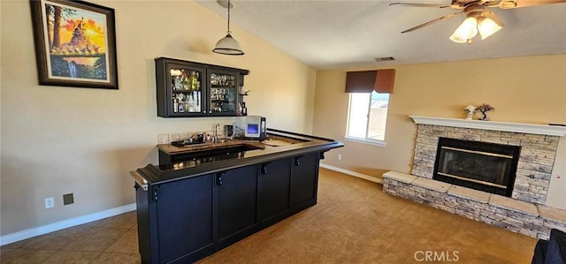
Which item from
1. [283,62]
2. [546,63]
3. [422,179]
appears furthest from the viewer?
[283,62]

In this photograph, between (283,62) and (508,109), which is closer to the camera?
(508,109)

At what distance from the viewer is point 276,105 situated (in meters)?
4.80

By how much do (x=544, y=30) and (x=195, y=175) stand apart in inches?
154

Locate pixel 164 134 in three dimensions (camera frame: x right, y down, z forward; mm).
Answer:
(-1631, 36, 3342)

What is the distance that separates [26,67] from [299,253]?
3197mm

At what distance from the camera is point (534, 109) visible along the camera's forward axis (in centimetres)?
323

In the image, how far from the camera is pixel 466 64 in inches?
145

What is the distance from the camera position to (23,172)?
2.44 meters

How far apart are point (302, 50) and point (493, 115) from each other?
10.3ft

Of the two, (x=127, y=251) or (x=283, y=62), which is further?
(x=283, y=62)

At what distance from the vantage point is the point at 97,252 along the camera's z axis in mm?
2324

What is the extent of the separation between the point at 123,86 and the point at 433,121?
447 centimetres

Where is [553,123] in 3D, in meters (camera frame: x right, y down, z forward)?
(3.47, -0.11, 3.13)

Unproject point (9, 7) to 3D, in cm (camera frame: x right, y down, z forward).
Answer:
(-248, -113, 221)

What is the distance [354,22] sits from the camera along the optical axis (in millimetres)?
3152

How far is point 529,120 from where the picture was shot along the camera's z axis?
10.7 ft

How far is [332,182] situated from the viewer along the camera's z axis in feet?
15.1

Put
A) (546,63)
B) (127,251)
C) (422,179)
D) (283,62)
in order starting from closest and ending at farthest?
(127,251) → (546,63) → (422,179) → (283,62)

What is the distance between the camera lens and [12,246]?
2.38 m

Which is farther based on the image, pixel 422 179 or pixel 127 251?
pixel 422 179

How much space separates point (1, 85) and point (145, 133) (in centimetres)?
131

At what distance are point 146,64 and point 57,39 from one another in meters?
0.82
